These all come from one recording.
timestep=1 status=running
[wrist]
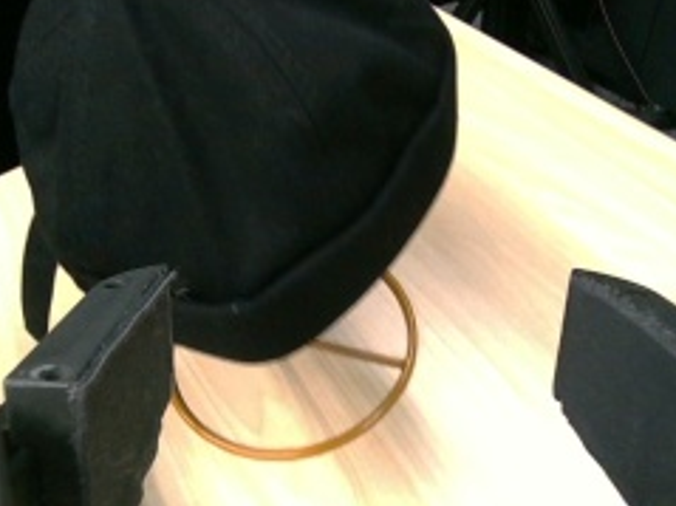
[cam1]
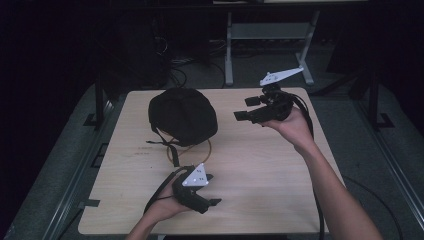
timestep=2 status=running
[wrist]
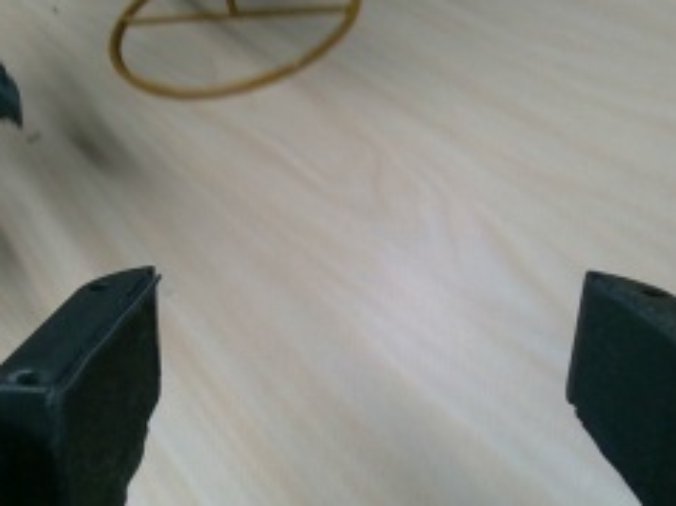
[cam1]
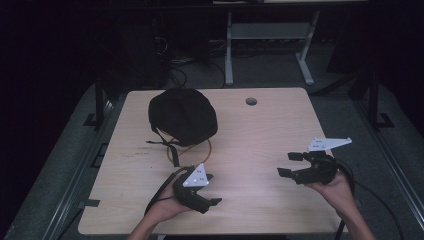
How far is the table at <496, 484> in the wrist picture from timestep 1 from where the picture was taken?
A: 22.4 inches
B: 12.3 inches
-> B
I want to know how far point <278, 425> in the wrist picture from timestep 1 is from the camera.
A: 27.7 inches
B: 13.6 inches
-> B
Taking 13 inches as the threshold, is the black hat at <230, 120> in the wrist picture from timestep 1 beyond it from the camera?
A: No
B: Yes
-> A
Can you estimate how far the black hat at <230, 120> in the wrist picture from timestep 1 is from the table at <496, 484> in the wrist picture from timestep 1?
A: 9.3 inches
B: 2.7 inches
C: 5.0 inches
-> A
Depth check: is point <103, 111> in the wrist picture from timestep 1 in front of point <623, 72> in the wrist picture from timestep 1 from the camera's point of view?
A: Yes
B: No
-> A
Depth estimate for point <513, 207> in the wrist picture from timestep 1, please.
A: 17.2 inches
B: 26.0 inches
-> A
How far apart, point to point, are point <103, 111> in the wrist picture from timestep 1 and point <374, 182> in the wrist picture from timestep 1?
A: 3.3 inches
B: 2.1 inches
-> A
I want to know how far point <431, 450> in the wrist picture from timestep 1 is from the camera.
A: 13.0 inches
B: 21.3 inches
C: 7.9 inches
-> A
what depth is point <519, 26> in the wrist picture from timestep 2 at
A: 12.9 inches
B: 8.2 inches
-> A
